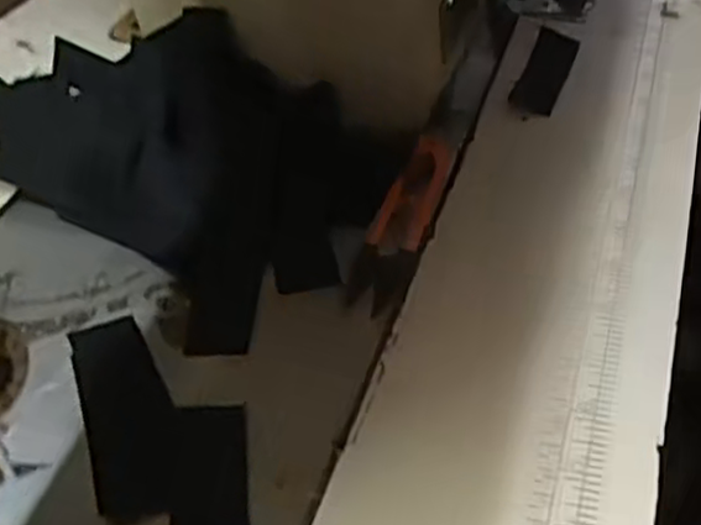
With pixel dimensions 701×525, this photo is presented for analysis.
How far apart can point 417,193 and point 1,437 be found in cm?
18.3

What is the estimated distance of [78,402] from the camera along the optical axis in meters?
0.32

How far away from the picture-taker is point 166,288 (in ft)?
1.19

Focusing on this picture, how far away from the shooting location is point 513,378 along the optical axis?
51.4 cm

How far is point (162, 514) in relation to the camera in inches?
11.47

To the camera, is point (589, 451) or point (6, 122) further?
point (6, 122)

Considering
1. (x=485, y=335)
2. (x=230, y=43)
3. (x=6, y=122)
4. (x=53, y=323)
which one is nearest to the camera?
(x=53, y=323)

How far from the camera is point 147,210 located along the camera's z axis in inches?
15.54

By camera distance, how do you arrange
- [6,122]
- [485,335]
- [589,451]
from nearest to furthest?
[589,451] < [6,122] < [485,335]

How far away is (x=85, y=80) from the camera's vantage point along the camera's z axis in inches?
18.06

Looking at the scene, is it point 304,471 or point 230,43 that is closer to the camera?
point 304,471

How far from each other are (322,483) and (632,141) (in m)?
0.25

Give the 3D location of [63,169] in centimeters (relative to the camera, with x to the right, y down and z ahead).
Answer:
(-12.1, -3.9, 41.2)

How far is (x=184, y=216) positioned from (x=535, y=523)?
0.20m

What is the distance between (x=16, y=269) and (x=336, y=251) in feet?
0.41

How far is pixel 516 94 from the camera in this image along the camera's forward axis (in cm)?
43.3

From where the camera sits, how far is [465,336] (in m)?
0.51

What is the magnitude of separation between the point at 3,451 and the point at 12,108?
194 millimetres

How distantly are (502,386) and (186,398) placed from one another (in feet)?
0.81

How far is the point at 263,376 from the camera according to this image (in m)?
0.32

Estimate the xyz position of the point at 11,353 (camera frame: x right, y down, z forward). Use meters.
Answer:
(-0.057, 0.016, 0.163)

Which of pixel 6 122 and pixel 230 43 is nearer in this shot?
pixel 230 43

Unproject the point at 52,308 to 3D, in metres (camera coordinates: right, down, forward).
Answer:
(-0.111, 0.019, 0.362)
